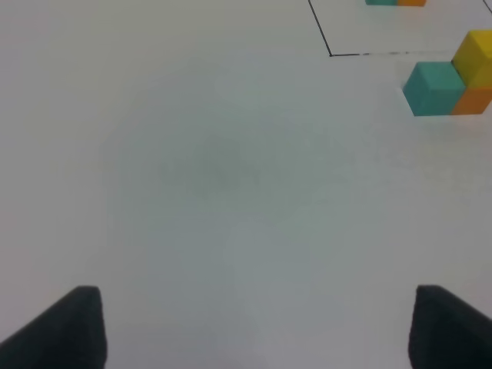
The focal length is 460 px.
Question: State the lateral offset of the orange cube at <475, 99> with respect to the gripper tips.
Options: right 232 mm | left 232 mm
Answer: right 232 mm

Question: How much further along its pointing direction must the tool tip go to reach the level of the yellow block at <472, 61>?
Options: 677 mm | 370 mm
Answer: 370 mm

Question: fingers to the teal cube at <434, 88> how far
Options: 410 mm | 694 mm | 243 mm
Answer: 410 mm

Question: how much sideways and how much vertical for the gripper to target the yellow block at <472, 61>
Options: left 217 mm, up 9 mm | right 217 mm, up 9 mm
Answer: right 217 mm, up 9 mm

Question: how much further does the gripper need to advance to be level with the orange cube at <475, 99>
Options: 381 mm | 220 mm | 660 mm | 127 mm
Answer: 381 mm

